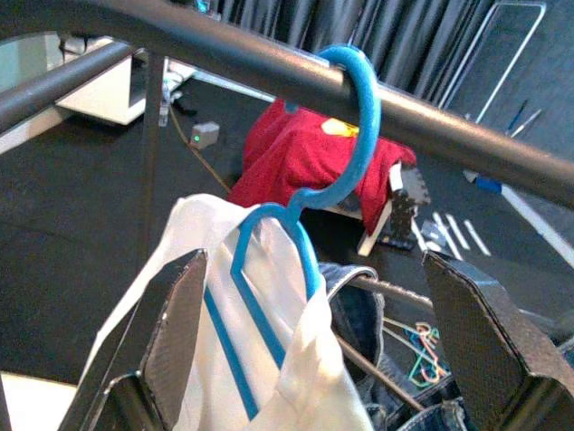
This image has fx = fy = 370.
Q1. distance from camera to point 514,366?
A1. 7.0 cm.

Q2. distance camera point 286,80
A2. 11.8 cm.

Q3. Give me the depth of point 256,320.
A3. 18.6 cm.

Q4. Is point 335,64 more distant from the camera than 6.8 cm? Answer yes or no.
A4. Yes.

